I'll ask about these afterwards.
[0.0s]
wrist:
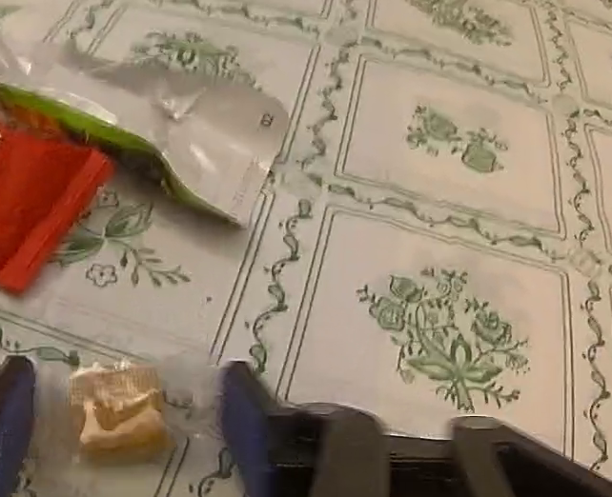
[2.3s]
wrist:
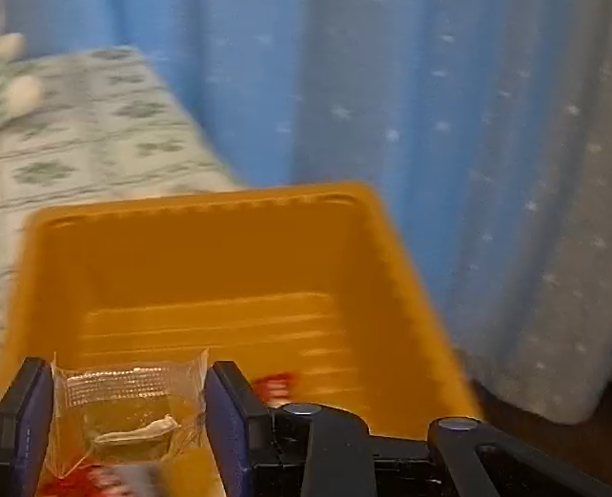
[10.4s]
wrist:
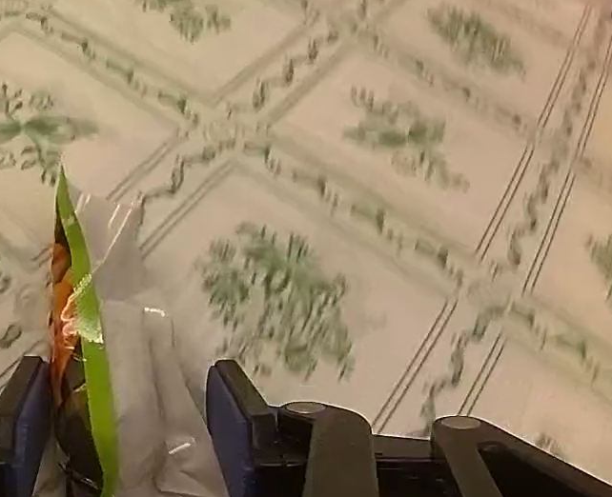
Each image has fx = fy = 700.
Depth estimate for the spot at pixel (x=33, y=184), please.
About 7.8 in
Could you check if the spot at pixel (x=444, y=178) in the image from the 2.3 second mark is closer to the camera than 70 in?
Yes
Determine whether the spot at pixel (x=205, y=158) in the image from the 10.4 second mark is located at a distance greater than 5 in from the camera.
Yes
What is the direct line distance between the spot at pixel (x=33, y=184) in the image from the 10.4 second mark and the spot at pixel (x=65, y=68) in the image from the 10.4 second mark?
About 2.2 in
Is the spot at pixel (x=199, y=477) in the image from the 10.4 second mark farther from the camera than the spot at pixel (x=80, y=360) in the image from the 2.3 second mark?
No
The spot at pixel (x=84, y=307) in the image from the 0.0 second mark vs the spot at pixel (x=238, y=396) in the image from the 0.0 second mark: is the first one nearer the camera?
No
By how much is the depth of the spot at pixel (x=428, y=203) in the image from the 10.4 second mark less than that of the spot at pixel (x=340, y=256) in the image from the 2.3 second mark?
8.6 in
